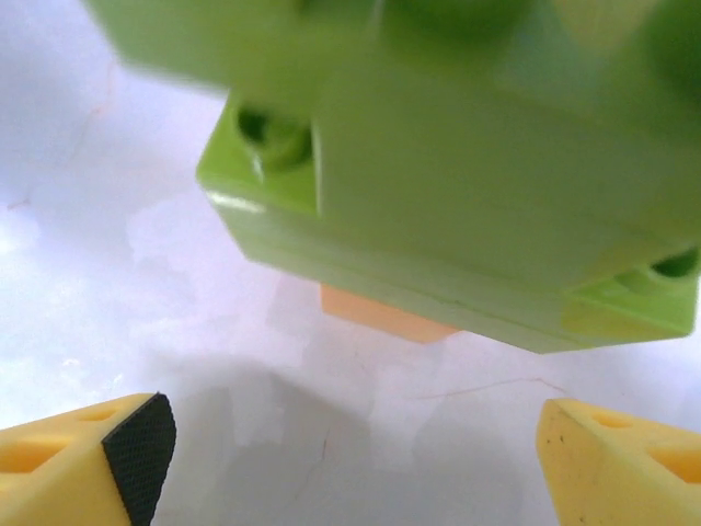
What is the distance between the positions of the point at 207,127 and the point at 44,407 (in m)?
0.093

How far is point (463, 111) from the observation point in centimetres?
3.5

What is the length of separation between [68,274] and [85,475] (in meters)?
0.076

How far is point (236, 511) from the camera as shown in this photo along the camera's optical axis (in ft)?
0.362

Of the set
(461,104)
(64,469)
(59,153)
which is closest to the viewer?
(461,104)

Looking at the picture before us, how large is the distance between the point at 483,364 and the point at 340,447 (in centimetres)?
4.7

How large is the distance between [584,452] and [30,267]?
5.78 inches

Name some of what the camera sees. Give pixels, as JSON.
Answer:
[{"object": "orange brick", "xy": [383, 312]}, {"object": "lime-green bricks", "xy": [460, 186]}]

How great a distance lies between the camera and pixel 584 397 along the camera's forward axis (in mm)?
123

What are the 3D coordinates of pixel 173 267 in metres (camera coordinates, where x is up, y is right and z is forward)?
(-0.001, -0.051, 0.126)

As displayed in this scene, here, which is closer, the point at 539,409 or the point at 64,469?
the point at 64,469

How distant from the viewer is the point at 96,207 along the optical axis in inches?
5.10

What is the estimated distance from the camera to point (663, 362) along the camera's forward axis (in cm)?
12.7

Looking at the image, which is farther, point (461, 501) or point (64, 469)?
point (461, 501)

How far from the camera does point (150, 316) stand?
122 millimetres

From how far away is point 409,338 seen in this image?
0.124 m

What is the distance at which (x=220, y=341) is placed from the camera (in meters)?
0.121

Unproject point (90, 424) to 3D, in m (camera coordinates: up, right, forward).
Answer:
(-0.029, -0.046, 0.076)
